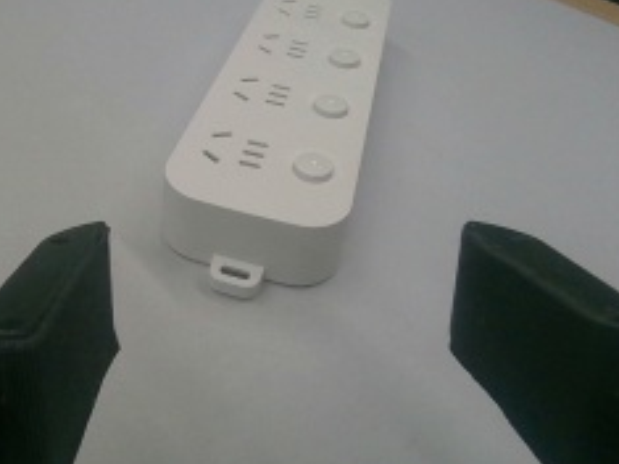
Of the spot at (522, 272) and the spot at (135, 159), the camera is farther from the spot at (135, 159).
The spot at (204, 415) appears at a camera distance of 6.6in.
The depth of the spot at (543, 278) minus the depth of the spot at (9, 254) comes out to -4.2in.
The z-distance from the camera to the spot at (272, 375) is 7.2in.
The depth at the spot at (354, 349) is 7.7in.
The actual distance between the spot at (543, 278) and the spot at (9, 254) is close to 6.9in.
